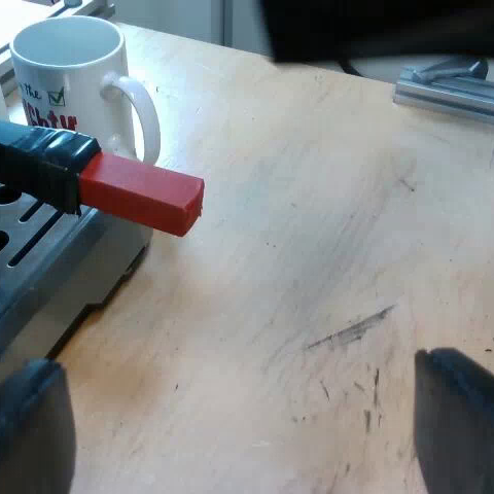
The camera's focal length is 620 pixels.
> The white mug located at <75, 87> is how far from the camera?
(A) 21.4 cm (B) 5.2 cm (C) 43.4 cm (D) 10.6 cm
C
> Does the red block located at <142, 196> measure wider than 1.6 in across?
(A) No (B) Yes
A
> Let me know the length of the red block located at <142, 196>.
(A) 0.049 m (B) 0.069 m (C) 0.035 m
A
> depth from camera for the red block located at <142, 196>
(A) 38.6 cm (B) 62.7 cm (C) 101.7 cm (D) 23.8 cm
D
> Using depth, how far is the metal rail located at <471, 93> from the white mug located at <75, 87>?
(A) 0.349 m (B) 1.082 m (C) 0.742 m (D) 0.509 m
A
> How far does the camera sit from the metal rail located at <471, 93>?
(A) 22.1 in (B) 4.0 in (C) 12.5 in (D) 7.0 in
A
